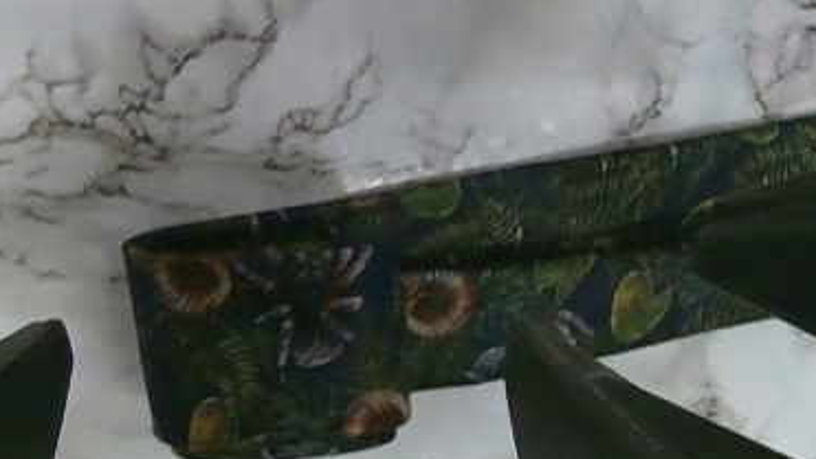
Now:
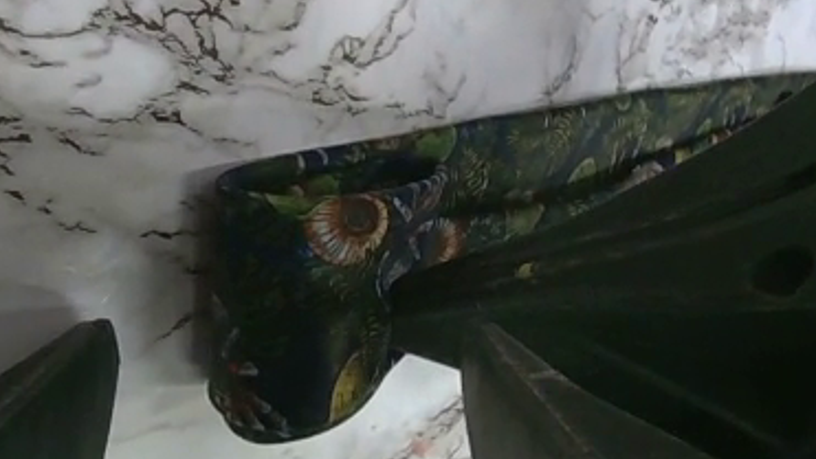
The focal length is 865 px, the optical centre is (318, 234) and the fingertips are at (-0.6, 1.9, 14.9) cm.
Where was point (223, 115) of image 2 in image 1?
[169, 186]
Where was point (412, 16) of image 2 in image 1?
[376, 81]
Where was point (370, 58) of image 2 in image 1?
[329, 125]
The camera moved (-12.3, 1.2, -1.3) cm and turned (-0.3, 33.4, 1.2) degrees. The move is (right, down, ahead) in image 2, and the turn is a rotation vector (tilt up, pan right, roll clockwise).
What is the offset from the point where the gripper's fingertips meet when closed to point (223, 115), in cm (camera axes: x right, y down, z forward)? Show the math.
Same point in image 1: (169, 186)
Lens distortion: small
Corrected for the turn = (169, 186) rotated by (0.3, -33.4, -1.2) degrees = (-495, 175)
Shift in x = -495 − 223 = -718 px
Pixels from centre = -495 − 318 = -813 px
Depth = (focal length × move right − pixels from centre × move ahead) / shift = (865 × (-12.3) − (-813) × (-1.3)) / (-718) = (-10639.5 − 1056.9) / (-718) = -11696.4 / (-718) = 16.3 cm
Right of the camera = (x − centre x) × depth / focal length = (223 − 318) × 16.3 / 865 = -1.8 cm
Down from the camera = (y − centre y) × depth / focal length = (115 − 234) × 16.3 / 865 = -2.2 cm
From the fingertips = (right, down, depth) − fingertips = (-1.8, -2.2, 16.3) − (-0.6, 1.9, 14.9) = (-1.2, -4.1, 1.4) cm
Between the fingers? no
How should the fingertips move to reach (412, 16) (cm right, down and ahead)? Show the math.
Same point in image 1: (376, 81)
Lens distortion: small
Corrected for the turn = (376, 81) rotated by (0.3, -33.4, -1.2) degrees = (-177, 58)
Shift in x = -177 − 412 = -589 px
Pixels from centre = -177 − 318 = -495 px
Depth = (focal length × move right − pixels from centre × move ahead) / shift = (865 × (-12.3) − (-495) × (-1.3)) / (-589) = (-10639.5 − 643.5) / (-589) = -11283 / (-589) = 19.2 cm
Right of the camera = (x − centre x) × depth / focal length = (412 − 318) × 19.2 / 865 = 2.1 cm
Down from the camera = (y − centre y) × depth / focal length = (16 − 234) × 19.2 / 865 = -4.8 cm
From the fingertips = (right, down, depth) − fingertips = (2.1, -4.8, 19.2) − (-0.6, 1.9, 14.9) = (2.7, -6.7, 4.3) cm
Between the fingers? no
